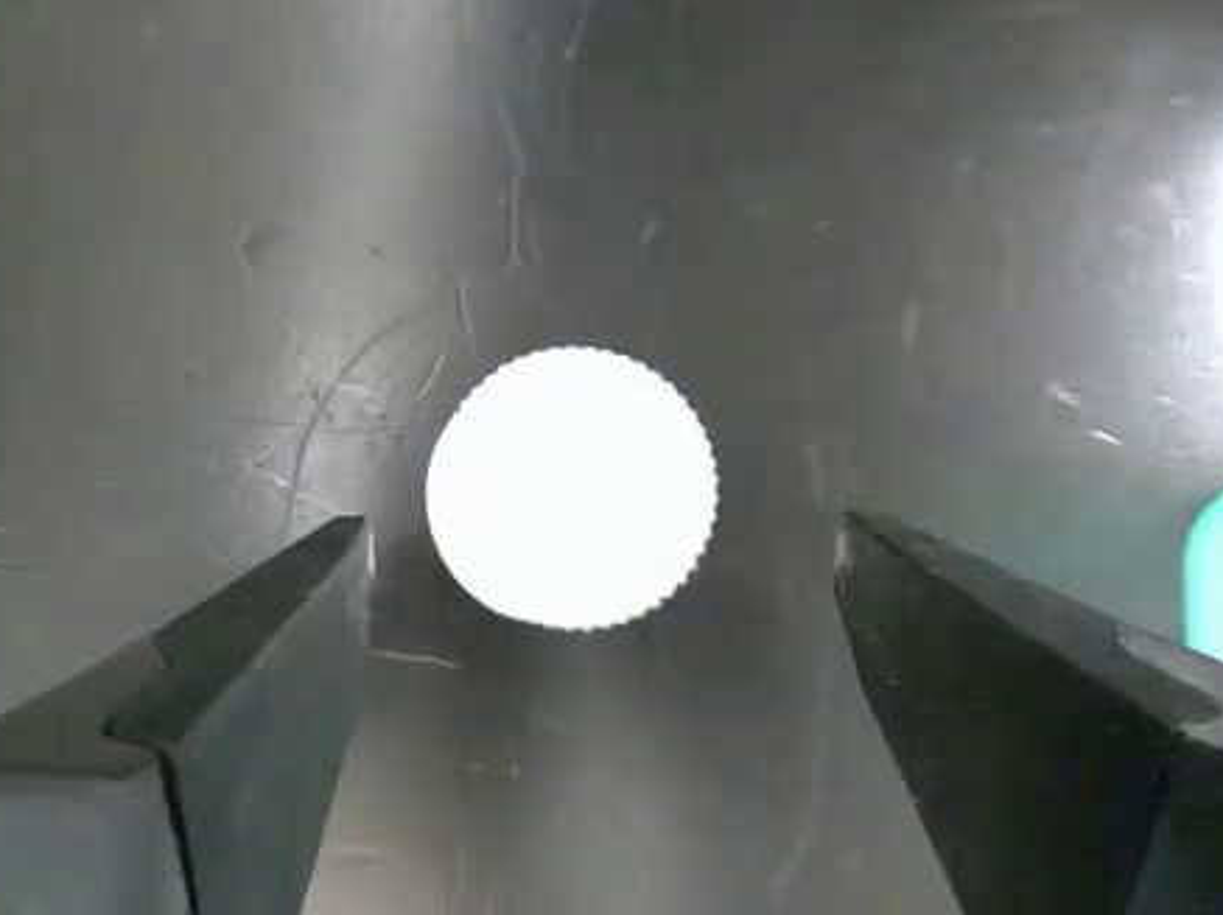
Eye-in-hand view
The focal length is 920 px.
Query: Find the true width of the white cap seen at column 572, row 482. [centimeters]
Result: Approximately 3.4 centimeters.
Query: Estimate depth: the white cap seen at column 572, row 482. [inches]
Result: That's 4.1 inches.
